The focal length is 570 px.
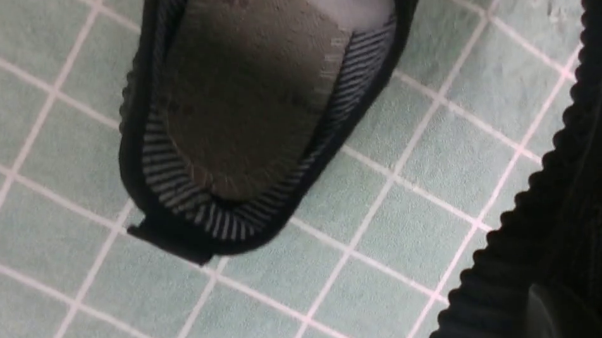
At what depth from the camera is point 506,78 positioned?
26.2 centimetres

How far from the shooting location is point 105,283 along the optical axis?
0.864 feet

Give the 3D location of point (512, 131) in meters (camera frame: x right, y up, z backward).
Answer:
(0.100, 0.018, -0.265)

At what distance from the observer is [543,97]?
0.263m

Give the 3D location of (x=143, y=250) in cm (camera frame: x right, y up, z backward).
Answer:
(-7.0, -3.7, -26.2)

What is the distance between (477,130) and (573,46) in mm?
58

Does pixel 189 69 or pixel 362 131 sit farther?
pixel 362 131

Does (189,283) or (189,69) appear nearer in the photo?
(189,69)

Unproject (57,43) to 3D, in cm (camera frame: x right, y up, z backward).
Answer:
(-10.0, 5.1, -24.8)

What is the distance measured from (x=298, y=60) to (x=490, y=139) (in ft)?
0.339

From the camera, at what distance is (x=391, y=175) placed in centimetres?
26.7

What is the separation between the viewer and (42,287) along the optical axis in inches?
10.35

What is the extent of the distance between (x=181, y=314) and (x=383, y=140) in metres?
0.123

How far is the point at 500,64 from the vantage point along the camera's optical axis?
261mm

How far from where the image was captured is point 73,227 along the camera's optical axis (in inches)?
10.19

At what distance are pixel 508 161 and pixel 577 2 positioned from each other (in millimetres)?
78

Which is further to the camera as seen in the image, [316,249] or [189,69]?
[316,249]

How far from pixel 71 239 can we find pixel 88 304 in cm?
3.1

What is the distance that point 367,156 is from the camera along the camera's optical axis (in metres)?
0.265

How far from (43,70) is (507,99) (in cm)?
20.3

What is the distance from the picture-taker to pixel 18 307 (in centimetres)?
26.4
